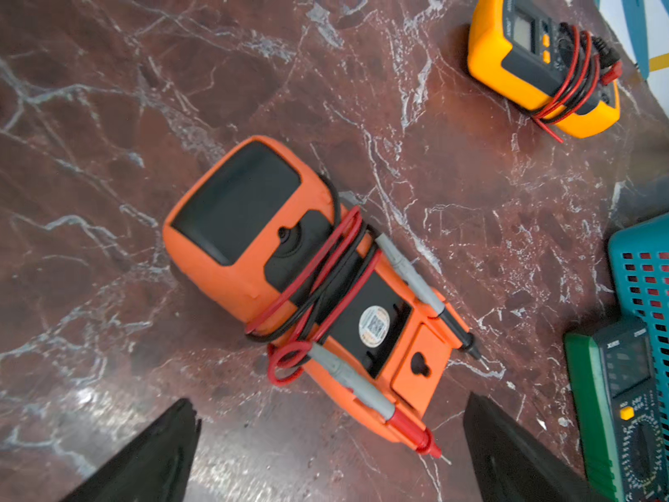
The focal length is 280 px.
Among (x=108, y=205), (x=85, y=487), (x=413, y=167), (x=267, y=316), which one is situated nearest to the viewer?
(x=85, y=487)

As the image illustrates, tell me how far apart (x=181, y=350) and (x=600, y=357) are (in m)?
0.324

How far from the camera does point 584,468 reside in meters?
0.263

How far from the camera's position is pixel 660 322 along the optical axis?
262 mm

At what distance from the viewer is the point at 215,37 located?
0.556 feet

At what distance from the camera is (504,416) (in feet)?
0.262

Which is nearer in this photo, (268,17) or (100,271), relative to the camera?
(100,271)

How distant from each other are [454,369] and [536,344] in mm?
93

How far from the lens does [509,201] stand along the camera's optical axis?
0.251 metres

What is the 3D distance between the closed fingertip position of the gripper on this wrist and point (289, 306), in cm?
4.7

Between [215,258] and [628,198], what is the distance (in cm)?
43.5

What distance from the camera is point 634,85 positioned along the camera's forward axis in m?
0.341

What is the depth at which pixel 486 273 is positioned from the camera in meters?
0.235

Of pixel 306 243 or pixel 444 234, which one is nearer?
pixel 306 243

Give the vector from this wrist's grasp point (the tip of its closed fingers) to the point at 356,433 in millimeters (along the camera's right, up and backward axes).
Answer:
(15, -62, -90)

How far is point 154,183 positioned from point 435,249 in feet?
0.629

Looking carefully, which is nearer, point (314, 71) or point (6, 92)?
point (6, 92)

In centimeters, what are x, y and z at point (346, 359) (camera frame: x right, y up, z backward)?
(0.6, -5.1, -14.1)

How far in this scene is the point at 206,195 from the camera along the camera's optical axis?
0.126 m

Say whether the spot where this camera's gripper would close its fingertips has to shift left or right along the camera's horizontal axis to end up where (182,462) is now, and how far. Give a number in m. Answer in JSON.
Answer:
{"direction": "left", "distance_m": 0.047}

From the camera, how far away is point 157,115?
155 millimetres

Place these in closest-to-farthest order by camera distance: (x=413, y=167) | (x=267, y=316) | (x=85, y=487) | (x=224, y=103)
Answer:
(x=85, y=487) < (x=267, y=316) < (x=224, y=103) < (x=413, y=167)

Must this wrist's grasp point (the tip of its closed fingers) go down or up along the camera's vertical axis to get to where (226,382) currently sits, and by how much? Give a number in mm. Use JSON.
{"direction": "down", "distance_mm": 20}

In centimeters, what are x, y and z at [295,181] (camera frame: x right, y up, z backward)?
(-1.9, 3.1, -13.6)

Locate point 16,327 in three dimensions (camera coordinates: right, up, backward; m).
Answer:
(-0.147, -0.033, -0.129)

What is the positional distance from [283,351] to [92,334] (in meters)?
0.099

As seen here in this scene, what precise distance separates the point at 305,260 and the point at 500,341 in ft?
0.636
